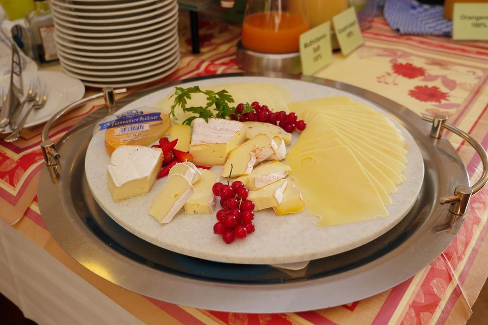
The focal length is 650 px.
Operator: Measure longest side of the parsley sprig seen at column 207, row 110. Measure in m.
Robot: Roughly 0.10 m.
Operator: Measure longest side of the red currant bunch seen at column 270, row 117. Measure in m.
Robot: Roughly 0.09 m.
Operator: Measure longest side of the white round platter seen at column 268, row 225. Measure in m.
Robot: Roughly 0.33 m.
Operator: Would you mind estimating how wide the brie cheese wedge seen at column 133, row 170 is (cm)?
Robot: Roughly 6 cm.
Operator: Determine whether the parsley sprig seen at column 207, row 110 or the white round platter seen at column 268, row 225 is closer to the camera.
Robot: It's the white round platter.
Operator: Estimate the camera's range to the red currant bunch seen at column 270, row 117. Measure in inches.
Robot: It's roughly 33 in from the lens.
